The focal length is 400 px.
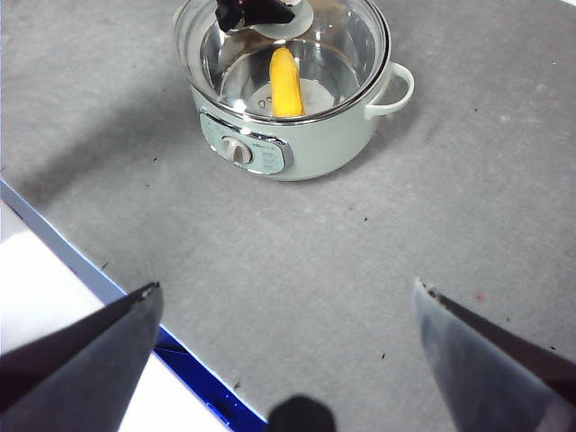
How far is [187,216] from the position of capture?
1.733 ft

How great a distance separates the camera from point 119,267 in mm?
499

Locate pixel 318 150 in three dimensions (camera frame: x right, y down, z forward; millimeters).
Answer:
(26, -74, 466)

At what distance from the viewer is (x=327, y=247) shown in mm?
506

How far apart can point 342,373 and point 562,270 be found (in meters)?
0.29

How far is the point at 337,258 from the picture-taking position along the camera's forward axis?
0.50m

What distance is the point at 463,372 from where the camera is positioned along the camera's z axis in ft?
0.34

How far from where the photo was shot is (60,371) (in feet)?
0.26

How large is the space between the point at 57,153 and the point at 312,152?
371mm

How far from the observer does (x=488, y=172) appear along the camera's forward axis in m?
0.54

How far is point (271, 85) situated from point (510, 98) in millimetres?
350

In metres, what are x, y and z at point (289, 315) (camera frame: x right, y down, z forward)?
(-0.007, 0.117, 0.470)

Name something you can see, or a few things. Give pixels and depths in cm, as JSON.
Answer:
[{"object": "lid", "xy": [351, 46], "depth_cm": 52.1}, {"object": "pot", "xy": [297, 148], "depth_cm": 45.5}, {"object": "yellow corn", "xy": [285, 83], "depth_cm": 51.4}]

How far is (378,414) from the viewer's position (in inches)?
16.72

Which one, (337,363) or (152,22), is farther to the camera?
(152,22)

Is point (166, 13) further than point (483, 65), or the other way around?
point (166, 13)

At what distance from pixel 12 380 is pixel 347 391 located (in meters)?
0.41

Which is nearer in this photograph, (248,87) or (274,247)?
(274,247)
